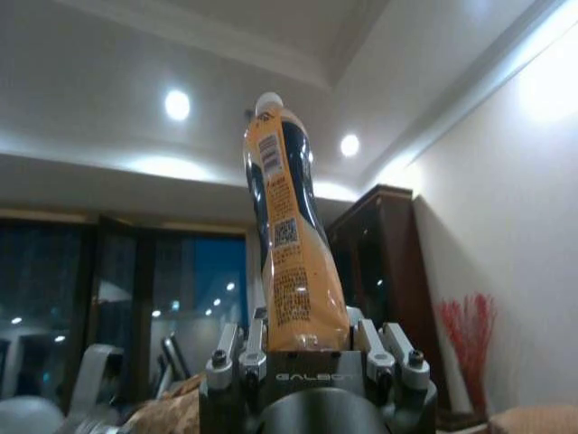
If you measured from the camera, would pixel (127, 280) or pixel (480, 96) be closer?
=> pixel (480, 96)
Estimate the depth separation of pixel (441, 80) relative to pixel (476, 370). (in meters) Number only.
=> 0.40
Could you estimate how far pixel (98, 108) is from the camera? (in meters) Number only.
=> 2.35
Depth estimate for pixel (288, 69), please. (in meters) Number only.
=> 2.22
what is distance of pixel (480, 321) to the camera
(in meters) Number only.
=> 2.07
